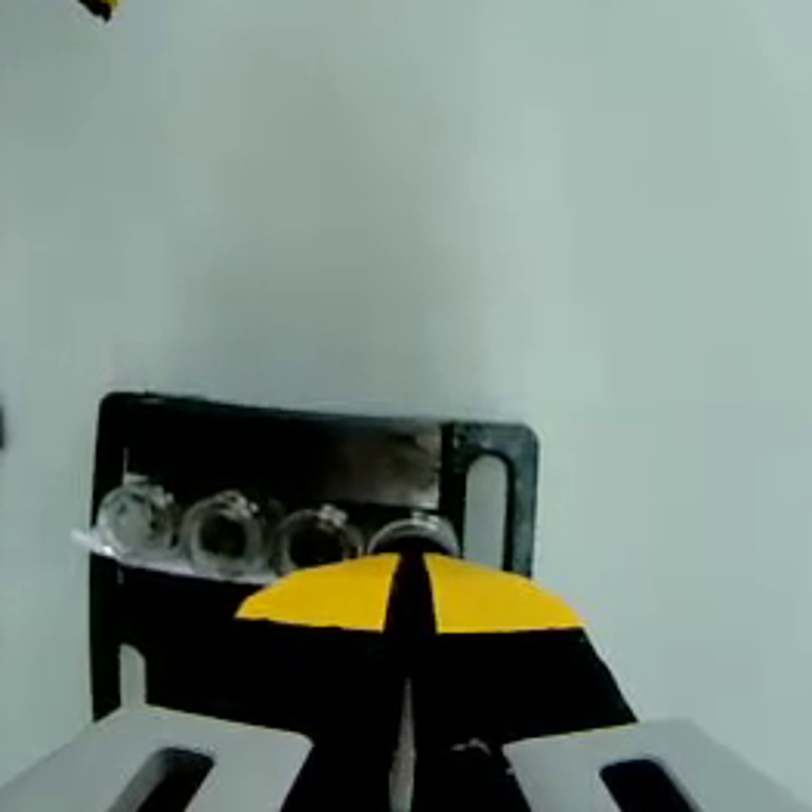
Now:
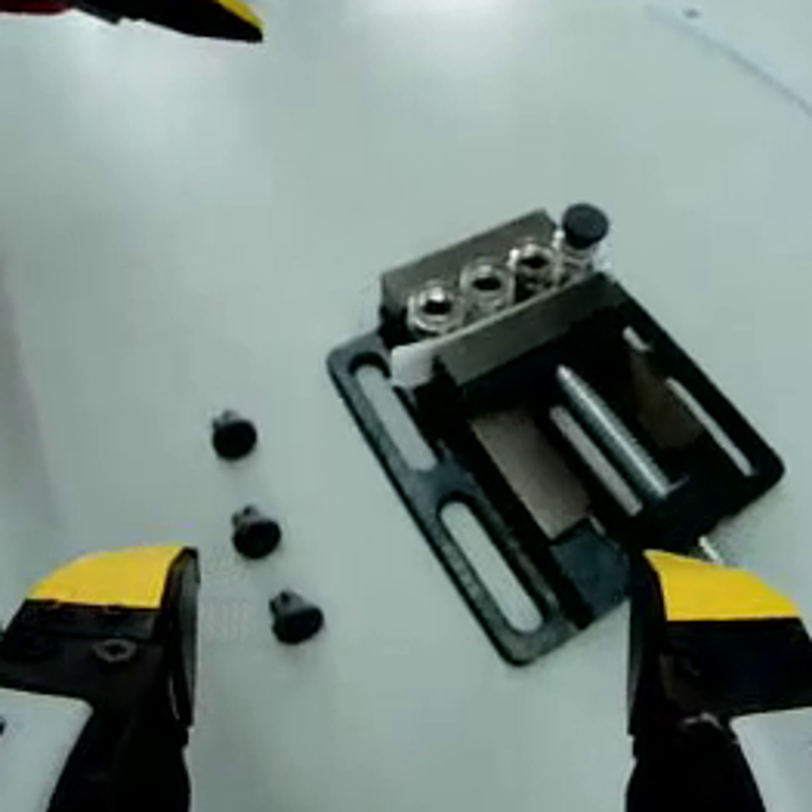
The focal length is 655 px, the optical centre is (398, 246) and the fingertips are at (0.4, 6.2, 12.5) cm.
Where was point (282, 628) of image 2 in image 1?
out of view
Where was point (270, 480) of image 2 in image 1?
[1, 492]
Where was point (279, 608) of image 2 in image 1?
out of view
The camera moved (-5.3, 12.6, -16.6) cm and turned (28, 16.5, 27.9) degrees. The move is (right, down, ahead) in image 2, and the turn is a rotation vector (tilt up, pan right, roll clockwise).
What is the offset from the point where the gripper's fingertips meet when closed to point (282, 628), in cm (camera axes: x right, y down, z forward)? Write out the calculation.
In image 1: out of view, so can't triangulate
Estimated depth ~ 19.3 cm
Right of the camera ~ -3.9 cm
Down from the camera ~ 12.9 cm
From the fingertips = (right, down, depth) - fingertips = (-3.9, 12.9, 19.3) - (0.4, 6.2, 12.5) = (-4.3, 6.7, 6.8) cm
Would closing now pinch that exact spot? no
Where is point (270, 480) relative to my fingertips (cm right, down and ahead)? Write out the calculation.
In image 1: (1, 492)
Lens distortion: too large to triangulate
Estimated depth ~ 24.2 cm
Right of the camera ~ -5.0 cm
Down from the camera ~ 9.1 cm
From the fingertips = (right, down, depth) - fingertips = (-5.0, 9.1, 24.2) - (0.4, 6.2, 12.5) = (-5.4, 2.9, 11.7) cm
Would closing now pinch that exact spot? no
